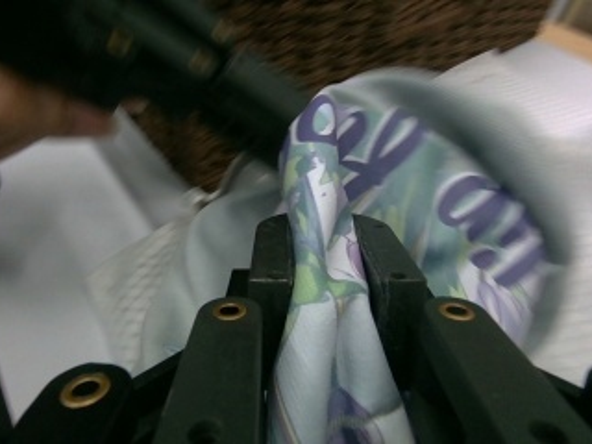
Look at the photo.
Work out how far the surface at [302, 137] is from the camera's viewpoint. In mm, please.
It's 95 millimeters away.
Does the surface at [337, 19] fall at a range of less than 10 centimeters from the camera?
No.
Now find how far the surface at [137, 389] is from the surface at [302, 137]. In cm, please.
roughly 6.2 centimeters
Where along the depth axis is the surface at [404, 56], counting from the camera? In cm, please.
Somewhere near 27.6 centimeters.
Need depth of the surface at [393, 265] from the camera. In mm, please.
Depth: 82 millimeters.
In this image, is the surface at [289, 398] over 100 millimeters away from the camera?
No.
